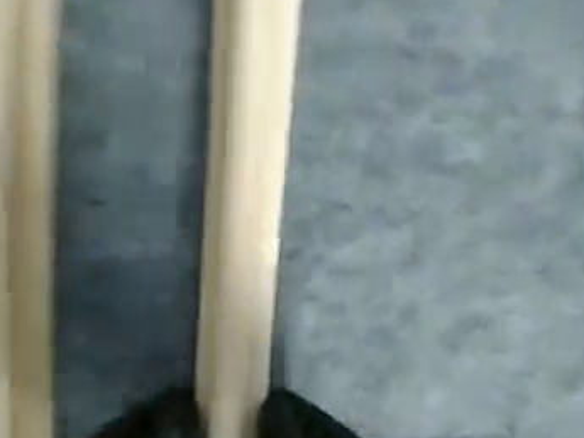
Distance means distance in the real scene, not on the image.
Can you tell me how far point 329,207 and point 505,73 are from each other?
0.032 metres

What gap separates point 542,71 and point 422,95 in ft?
0.059

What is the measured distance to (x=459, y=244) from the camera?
0.385ft

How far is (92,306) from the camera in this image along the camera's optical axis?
0.114 meters

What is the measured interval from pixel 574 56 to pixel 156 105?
0.061m

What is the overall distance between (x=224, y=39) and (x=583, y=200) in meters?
0.059

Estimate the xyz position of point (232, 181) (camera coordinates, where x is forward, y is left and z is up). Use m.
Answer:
(0.109, 0.008, 0.005)

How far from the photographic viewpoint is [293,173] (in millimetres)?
113

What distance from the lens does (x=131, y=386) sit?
11.7 centimetres

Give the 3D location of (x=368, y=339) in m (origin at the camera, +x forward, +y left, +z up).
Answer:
(0.119, -0.012, -0.019)

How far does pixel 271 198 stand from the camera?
110mm

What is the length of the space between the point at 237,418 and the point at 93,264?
0.032 metres

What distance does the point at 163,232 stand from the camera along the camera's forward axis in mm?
113

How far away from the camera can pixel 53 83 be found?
10.8 centimetres

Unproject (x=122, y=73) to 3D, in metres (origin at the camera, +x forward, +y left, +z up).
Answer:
(0.109, 0.024, 0.020)

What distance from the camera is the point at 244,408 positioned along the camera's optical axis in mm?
113

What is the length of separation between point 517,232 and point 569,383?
0.088ft

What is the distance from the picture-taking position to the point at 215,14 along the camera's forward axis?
10.8 cm
